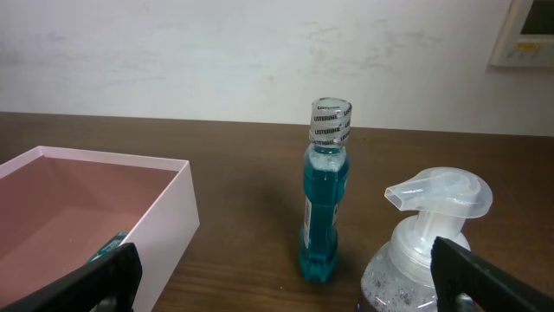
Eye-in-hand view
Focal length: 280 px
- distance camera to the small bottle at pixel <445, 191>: 139 mm
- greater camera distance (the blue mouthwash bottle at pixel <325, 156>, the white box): the white box
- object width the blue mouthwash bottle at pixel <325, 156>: 32 mm
